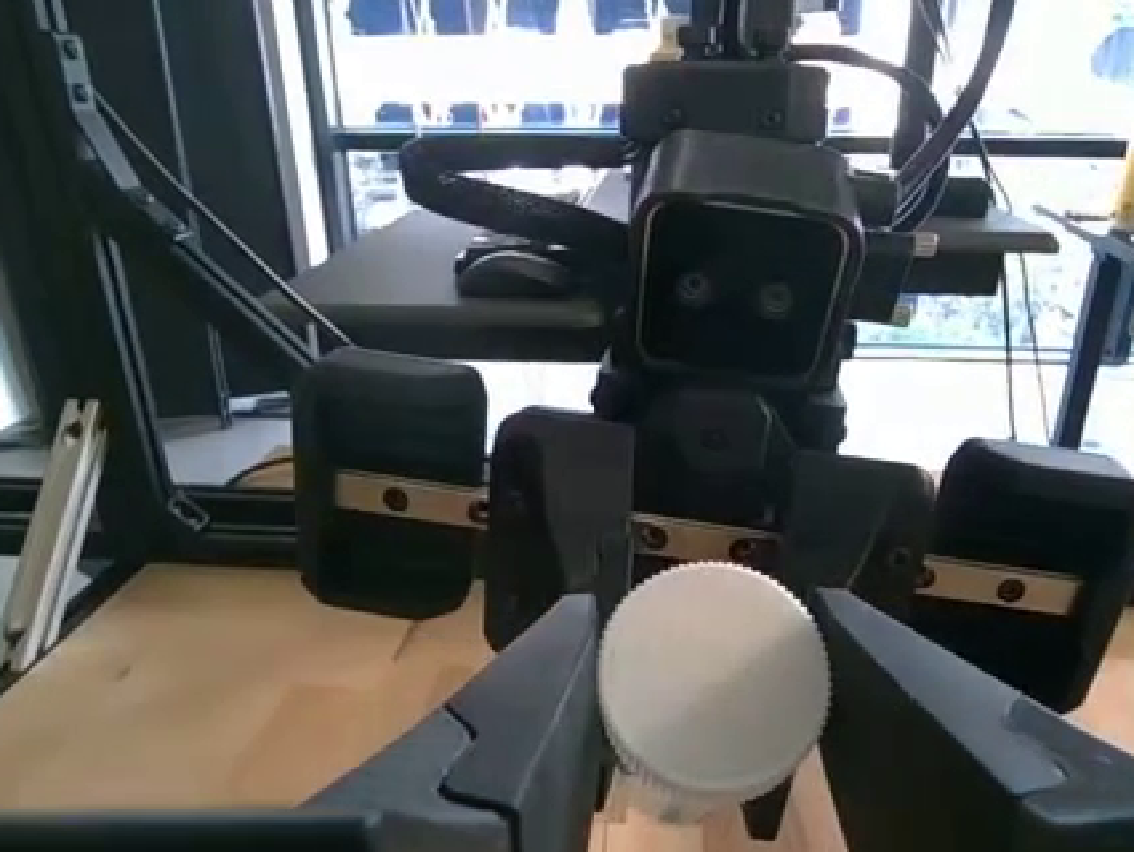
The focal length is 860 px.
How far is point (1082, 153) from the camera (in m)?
3.091
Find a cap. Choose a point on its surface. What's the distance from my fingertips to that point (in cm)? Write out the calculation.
Where the fingertips would meet: at (714, 629), depth ~ 10.9 cm
Cap: at (714, 674), depth ~ 9.3 cm
Ahead = object depth - fingertip depth = 9.3 - 10.9 = -1.6 cm
Right of the fingertips ~ -0.1 cm
Down from the fingertips ~ 0.2 cm
Distance = sqrt(ahead**2 + right**2 + down**2) = sqrt((-1.6)**2 + (-0.1)**2 + 0.2**2) = 1.6 cm
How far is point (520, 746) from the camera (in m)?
0.066
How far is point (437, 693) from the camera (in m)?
0.424
